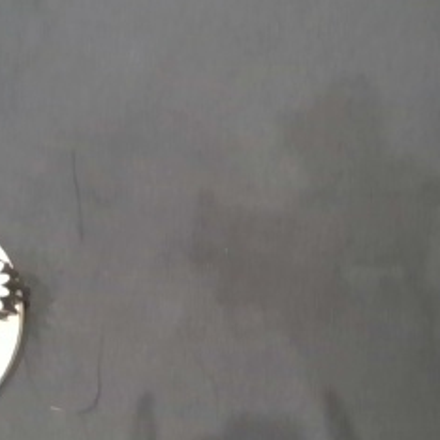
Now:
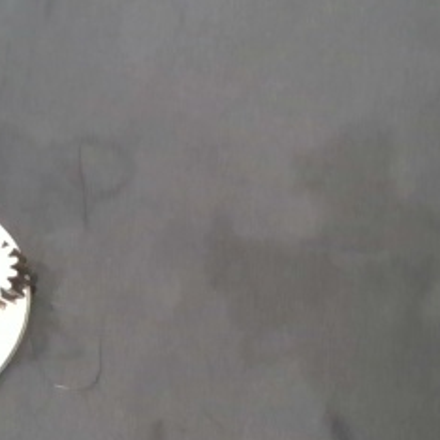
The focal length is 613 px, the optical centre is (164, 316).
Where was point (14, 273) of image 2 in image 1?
[5, 291]
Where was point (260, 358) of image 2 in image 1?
[268, 378]
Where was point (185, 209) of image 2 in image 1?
[187, 218]
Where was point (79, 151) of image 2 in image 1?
[73, 153]
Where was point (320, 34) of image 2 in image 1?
[332, 26]
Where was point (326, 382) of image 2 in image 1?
[338, 405]
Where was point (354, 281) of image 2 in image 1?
[368, 296]
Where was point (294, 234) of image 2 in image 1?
[304, 245]
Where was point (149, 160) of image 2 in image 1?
[148, 164]
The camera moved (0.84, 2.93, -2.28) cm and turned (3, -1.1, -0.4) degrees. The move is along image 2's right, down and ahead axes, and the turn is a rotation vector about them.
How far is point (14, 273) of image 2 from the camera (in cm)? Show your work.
In image 1: (5, 291)
Lens distortion: small
With the camera's turn undone = (5, 291) rotated by (-3, 1.1, 0.4) degrees = (18, 322)
Shift in y = 322 − 273 = 49 px
Pixels from centre = 322 − 316 = 6 px
Depth = (focal length × move down − pixels from centre × move ahead) ÷ shift = (613 × 2.93 − 6 × (-2.28)) ÷ 49 = (1796.09 − (-13.68)) ÷ 49 = 1809.77 ÷ 49 = 36.9 cm
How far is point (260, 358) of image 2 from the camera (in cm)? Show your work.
In image 1: (268, 378)
Lens distortion: small
With the camera's turn undone = (268, 378) rotated by (-3, 1.1, 0.4) degrees = (280, 412)
Shift in y = 412 − 358 = 54 px
Pixels from centre = 412 − 316 = 96 px
Depth = (focal length × move down − pixels from centre × move ahead) ÷ shift = (613 × 2.93 − 96 × (-2.28)) ÷ 54 = (1796.09 − (-218.88)) ÷ 54 = 2014.97 ÷ 54 = 37.3 cm
